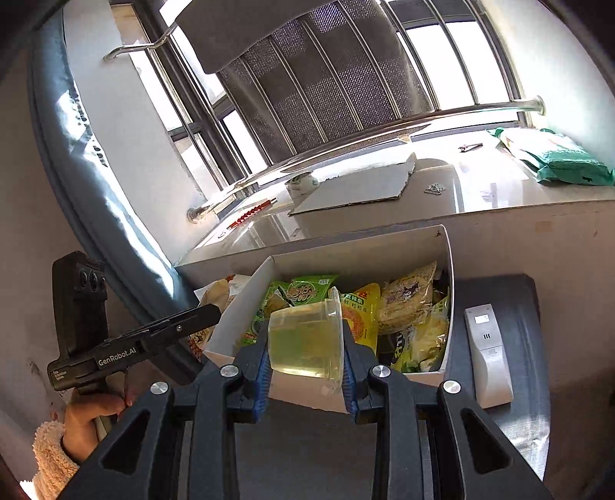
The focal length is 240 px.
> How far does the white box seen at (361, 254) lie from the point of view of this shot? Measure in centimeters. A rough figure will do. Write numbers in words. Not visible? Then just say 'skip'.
Thirty-four centimetres
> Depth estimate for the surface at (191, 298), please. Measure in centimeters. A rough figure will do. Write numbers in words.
Sixty-eight centimetres
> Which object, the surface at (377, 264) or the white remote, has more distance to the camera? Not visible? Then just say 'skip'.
The surface at (377, 264)
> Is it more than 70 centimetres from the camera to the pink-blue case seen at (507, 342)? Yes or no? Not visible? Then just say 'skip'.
skip
